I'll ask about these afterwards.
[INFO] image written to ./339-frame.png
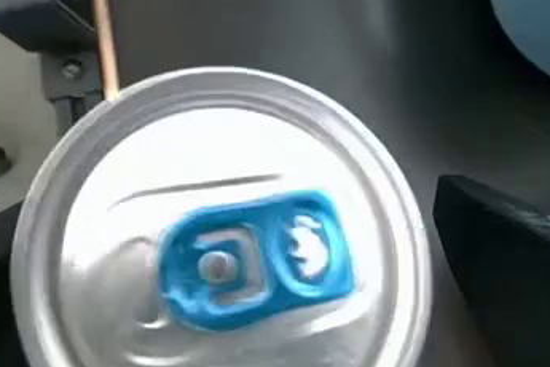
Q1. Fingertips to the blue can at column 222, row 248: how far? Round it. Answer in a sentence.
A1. The separation between the fingertips and the blue can at column 222, row 248 measures 4 centimetres.

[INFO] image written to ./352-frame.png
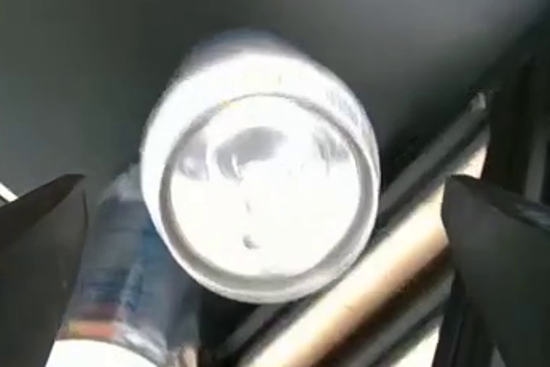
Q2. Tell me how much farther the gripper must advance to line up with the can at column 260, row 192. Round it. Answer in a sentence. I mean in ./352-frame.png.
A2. Depth-wise, along the approach, the can at column 260, row 192 lies in front of the fingers by 2 centimetres.

